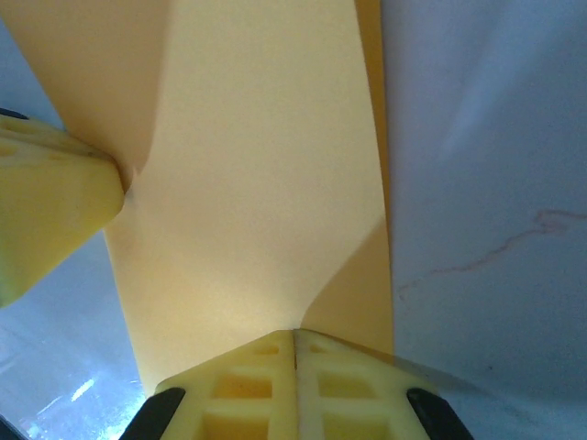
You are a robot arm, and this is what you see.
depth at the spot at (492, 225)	2.3 inches.
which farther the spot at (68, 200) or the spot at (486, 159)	The spot at (68, 200).
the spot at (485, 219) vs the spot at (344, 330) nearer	The spot at (485, 219).
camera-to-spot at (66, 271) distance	5.8 inches.
